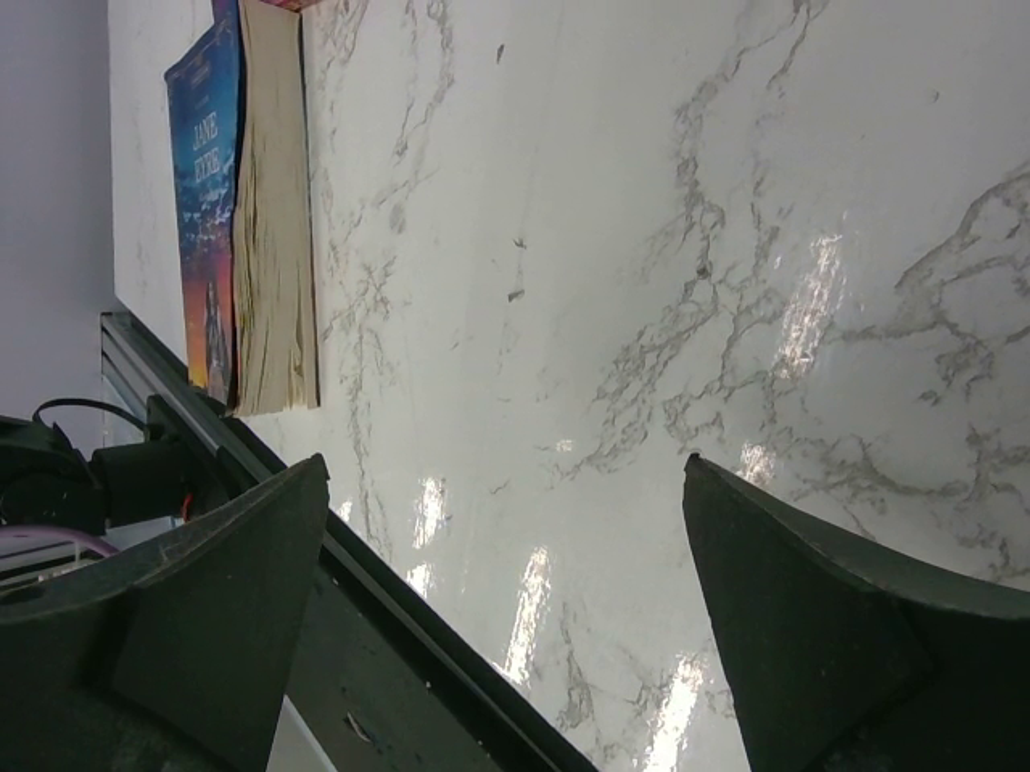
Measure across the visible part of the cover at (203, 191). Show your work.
True size ≈ 21.0 cm
Opposite edges: (203, 36), (203, 388)
Apparent size = 388 − 36 = 352 px
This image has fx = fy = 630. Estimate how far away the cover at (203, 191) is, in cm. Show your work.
Distance = focal length × true size / apparent size = 630 × 21.0 / 352 = 37.6 cm
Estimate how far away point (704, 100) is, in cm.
17.4
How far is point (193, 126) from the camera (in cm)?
37.7
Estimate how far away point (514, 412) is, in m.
0.241
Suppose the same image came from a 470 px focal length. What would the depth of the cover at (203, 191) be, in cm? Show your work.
Distance = focal length × true size / apparent size = 470 × 21.0 / 352 = 28.0 cm
